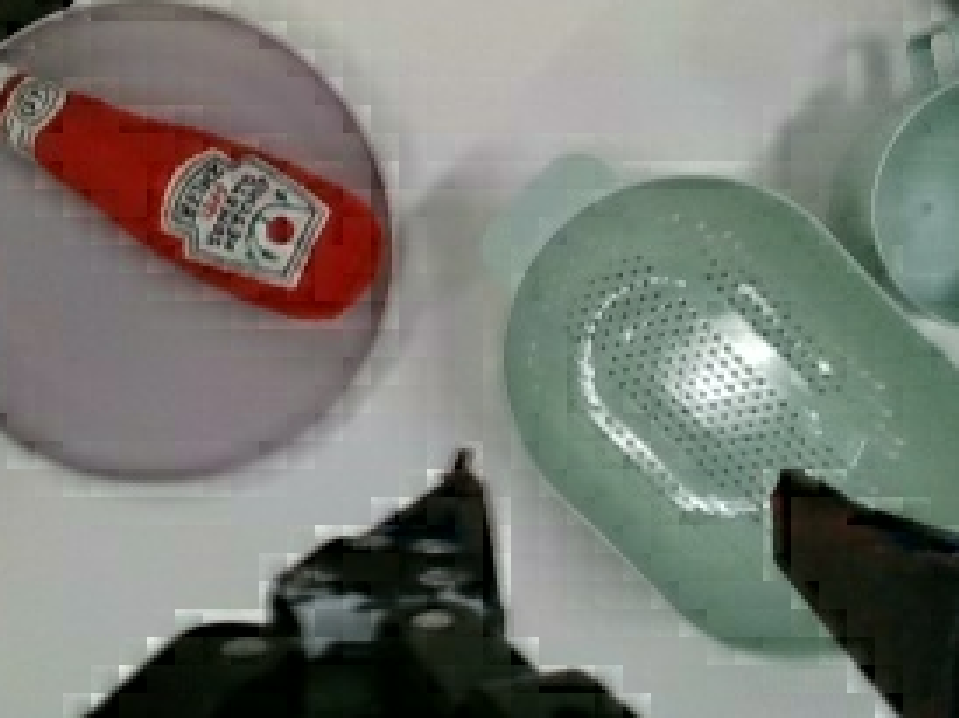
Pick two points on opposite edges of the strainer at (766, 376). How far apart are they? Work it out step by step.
True size ≈ 17.6 cm
Edge pixels: (603, 530), (869, 281)
Size in pixels = √((869 - 603)² + (530 - 281)²) = 364 px
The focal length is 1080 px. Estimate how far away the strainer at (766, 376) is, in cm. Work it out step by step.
Distance from the camera = focal length · true size / size in pixels = 1080 · 17.6 / 364 = 52.2 cm
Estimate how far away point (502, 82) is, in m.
0.59
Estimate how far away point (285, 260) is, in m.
0.53
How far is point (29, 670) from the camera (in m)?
0.58
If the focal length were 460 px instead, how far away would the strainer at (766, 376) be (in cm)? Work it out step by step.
Distance from the camera = focal length · true size / size in pixels = 460 · 17.6 / 364 = 22.2 cm
